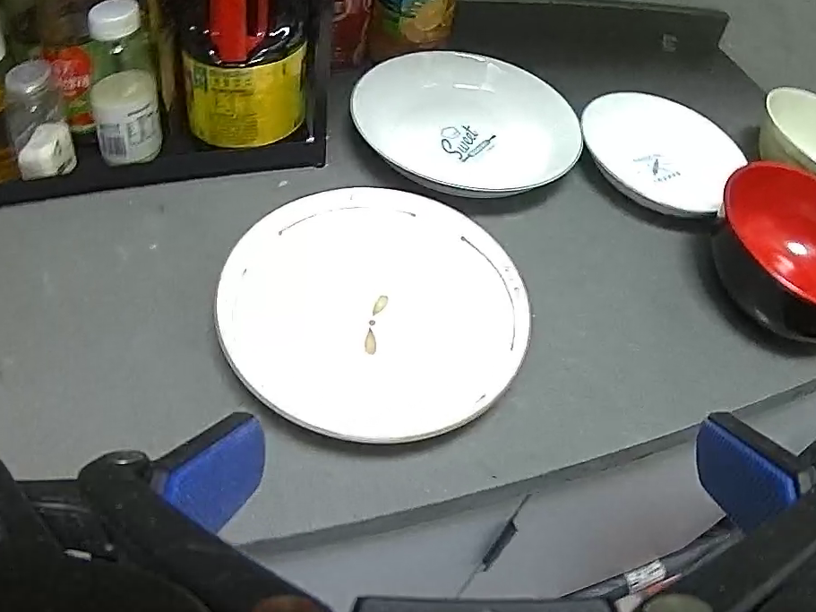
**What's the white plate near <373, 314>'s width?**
Roughly 19.6 cm

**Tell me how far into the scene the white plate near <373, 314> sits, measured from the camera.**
Roughly 43.6 cm

